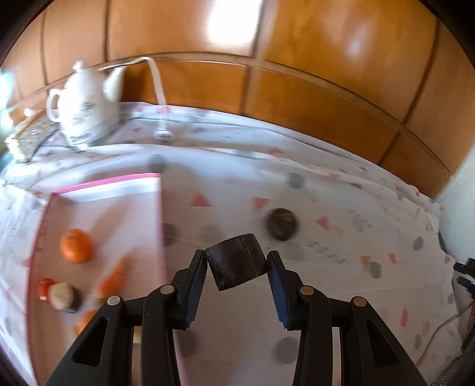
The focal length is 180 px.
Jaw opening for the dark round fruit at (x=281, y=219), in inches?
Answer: I'd estimate 1.7 in.
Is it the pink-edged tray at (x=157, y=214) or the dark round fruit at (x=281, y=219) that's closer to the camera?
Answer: That would be the pink-edged tray.
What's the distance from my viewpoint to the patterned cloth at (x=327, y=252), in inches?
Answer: The patterned cloth at (x=327, y=252) sits about 8.8 in away.
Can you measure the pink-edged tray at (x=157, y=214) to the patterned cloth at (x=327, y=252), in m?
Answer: Somewhere around 0.220 m.
